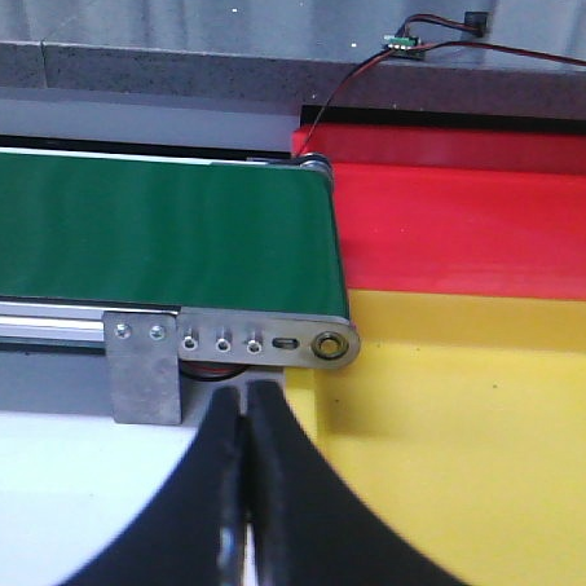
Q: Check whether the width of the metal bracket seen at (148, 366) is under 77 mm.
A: Yes
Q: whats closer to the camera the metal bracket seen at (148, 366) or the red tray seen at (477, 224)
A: The metal bracket
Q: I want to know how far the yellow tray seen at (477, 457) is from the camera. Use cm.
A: 30.2 cm
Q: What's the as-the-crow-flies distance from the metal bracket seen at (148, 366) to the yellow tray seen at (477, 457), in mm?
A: 162 mm
